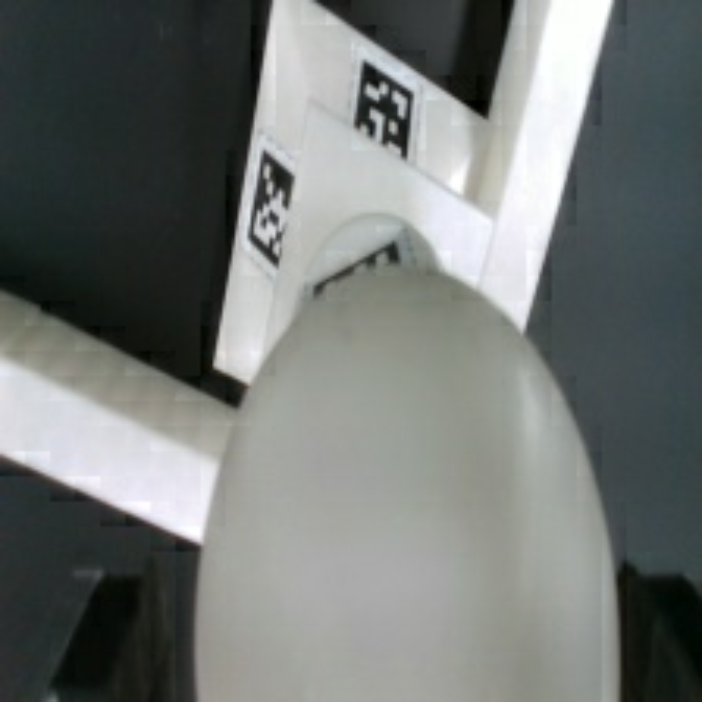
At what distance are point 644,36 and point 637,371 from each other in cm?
8.2

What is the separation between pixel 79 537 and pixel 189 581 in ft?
0.150

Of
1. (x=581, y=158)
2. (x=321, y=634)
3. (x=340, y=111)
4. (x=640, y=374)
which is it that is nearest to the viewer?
(x=321, y=634)

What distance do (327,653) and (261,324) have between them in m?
0.133

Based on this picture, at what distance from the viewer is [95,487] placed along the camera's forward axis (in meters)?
0.173

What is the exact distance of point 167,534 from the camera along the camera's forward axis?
0.213 m

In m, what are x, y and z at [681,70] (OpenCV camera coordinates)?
(0.133, -0.063, 0.202)

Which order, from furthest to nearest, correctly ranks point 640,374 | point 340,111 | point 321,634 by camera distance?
point 640,374
point 340,111
point 321,634

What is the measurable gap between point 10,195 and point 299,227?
0.122 m

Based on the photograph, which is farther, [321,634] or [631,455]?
[631,455]

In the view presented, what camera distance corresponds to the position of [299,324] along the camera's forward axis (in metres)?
0.071

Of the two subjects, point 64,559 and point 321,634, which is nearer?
point 321,634

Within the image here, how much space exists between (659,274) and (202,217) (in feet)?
0.637

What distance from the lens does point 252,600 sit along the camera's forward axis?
0.061 m

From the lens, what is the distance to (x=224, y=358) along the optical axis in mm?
192

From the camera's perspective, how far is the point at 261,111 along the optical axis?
0.579 feet

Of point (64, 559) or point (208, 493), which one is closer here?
point (208, 493)

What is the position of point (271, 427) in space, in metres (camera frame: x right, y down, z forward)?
(-0.011, 0.006, 0.064)

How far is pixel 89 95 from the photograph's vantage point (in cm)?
17.8

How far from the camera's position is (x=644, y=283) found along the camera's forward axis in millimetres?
217

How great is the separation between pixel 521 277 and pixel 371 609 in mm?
136

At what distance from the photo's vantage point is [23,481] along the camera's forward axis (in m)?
0.201

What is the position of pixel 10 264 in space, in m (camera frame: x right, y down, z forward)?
(-0.129, -0.017, 0.185)
